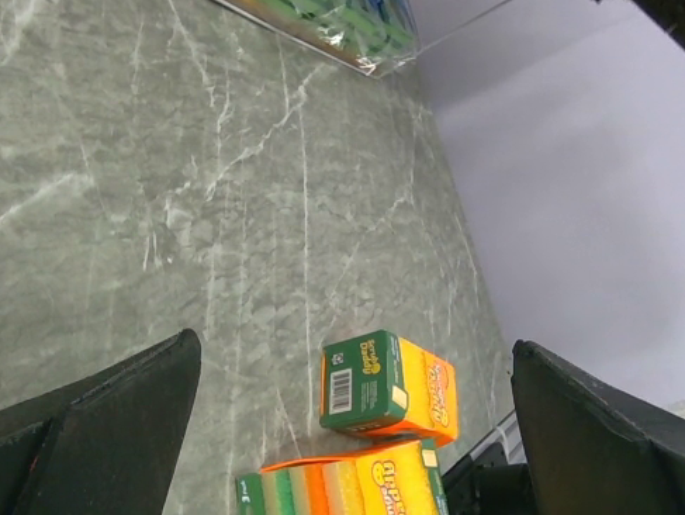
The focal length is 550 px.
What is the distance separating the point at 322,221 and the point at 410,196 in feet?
0.72

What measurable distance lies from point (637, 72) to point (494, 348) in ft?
1.45

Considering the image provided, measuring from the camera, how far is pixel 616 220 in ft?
2.55

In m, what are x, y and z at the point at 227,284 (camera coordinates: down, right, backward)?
(0.021, -0.086, -0.417)

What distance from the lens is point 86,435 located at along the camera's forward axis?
93 millimetres

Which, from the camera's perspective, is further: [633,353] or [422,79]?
[422,79]

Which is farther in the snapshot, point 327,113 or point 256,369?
point 327,113

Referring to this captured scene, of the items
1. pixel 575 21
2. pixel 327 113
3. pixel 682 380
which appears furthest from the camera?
pixel 575 21

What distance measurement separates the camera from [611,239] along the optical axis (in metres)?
0.78

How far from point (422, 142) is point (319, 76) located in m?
0.24

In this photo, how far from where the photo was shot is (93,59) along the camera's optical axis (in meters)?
0.39

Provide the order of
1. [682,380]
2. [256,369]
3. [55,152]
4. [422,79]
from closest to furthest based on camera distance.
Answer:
[55,152]
[256,369]
[682,380]
[422,79]

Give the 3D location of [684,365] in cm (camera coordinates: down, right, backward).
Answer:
(15.0, 47.9, -73.3)

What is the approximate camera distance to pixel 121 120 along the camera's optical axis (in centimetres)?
38.8

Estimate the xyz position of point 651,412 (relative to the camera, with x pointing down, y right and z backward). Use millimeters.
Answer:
(27, 53, -89)

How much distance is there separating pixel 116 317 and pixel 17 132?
0.12 metres

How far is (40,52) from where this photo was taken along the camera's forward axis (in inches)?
13.96

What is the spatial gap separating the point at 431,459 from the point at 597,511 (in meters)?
0.37

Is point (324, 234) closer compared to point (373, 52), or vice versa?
point (324, 234)

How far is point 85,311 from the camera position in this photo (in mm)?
322

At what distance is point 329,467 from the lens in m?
0.36

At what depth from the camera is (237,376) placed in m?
0.40

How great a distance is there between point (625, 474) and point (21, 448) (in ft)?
0.29
